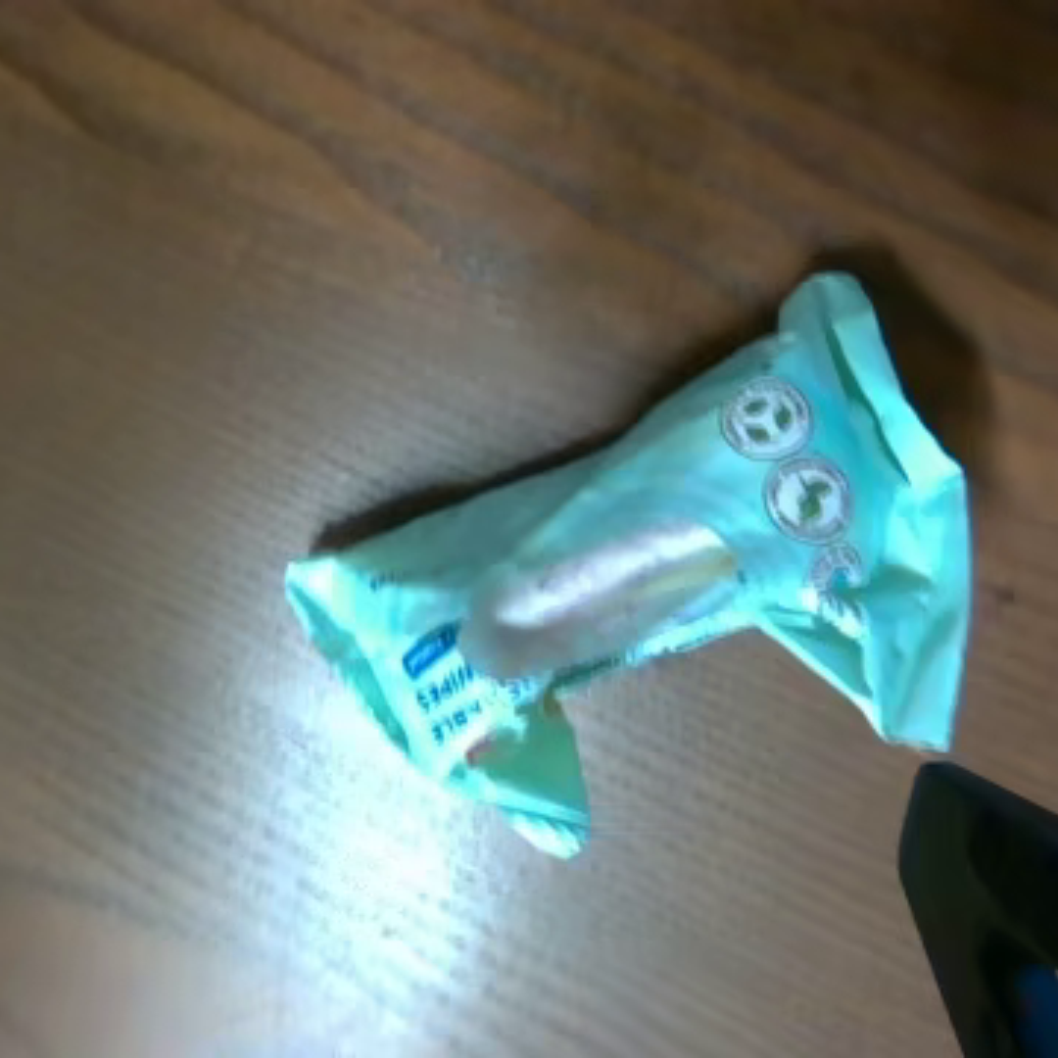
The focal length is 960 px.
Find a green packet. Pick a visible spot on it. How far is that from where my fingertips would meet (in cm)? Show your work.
Where the fingertips would meet: pixel (392, 875), depth ≈ 9.5 cm
Green packet: pixel (765, 515), depth ≈ 15.1 cm
Ahead = object depth - fingertip depth = 15.1 - 9.5 = 5.6 cm
Right of the fingertips ≈ 5.9 cm
Down from the fingertips ≈ -3.6 cm
Distance = √(ahead² + right² + down²) = √(5.6² + 5.9² + (-3.6)²) = 8.9 cm
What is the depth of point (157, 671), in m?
0.236
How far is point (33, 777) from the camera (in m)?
0.254
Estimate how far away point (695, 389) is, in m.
0.168
